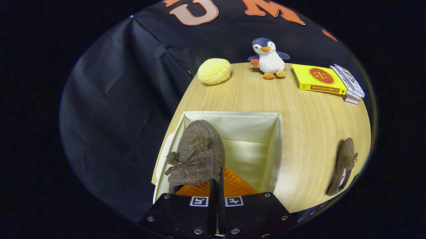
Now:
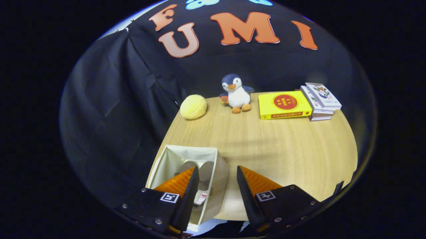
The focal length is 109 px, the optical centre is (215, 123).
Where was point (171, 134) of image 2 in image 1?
[186, 102]
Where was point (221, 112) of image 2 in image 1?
[249, 78]
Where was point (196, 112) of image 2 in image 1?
[219, 74]
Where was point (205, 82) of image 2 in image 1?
[225, 48]
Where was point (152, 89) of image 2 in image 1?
[161, 59]
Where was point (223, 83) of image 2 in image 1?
[255, 45]
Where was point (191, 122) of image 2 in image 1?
[211, 88]
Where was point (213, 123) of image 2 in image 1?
[242, 89]
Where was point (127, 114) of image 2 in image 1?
[132, 87]
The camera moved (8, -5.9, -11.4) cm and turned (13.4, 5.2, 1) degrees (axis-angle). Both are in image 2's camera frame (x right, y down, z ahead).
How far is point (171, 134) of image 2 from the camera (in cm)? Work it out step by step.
In image 1: (186, 102)
Lens distortion: small
Corrected for the turn = (186, 102) rotated by (-13.4, -5.2, -1) degrees = (176, 128)
Parallax in y = 128 - 134 = -6 px, too small to triangulate
Depth ≈ 59.9 cm
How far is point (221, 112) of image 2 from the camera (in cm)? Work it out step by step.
In image 1: (249, 78)
Lens distortion: too large to triangulate
Depth ≈ 59.9 cm
